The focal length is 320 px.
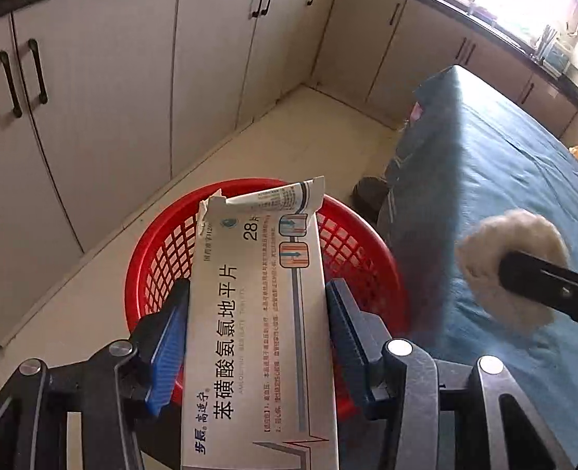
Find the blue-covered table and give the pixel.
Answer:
[497,211]

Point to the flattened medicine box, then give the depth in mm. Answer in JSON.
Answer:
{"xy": [263, 341], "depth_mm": 103}

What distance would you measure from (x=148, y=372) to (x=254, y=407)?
3.6 centimetres

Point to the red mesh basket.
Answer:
[356, 242]

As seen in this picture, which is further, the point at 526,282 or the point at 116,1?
the point at 116,1

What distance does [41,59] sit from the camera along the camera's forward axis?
0.350 meters

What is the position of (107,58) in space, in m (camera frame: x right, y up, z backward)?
(-0.354, 0.341, -0.483)

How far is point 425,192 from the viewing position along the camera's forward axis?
1.041 ft

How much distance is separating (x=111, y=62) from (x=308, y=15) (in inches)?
40.55

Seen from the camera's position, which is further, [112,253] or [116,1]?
[112,253]

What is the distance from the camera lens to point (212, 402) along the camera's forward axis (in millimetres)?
89

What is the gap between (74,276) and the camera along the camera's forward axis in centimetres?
77.2

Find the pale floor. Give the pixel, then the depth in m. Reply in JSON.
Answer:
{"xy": [263, 138], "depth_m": 1.335}

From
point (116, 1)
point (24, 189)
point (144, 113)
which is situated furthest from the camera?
point (144, 113)

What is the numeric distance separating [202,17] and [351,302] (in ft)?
2.691

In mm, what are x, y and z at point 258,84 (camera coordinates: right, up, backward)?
(-118, 601, -1183)

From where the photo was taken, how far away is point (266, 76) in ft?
3.933

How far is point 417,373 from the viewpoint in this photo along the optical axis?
0.231 feet

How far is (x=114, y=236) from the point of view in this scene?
0.876 metres

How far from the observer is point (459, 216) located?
221 millimetres

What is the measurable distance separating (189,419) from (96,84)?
2.130 ft
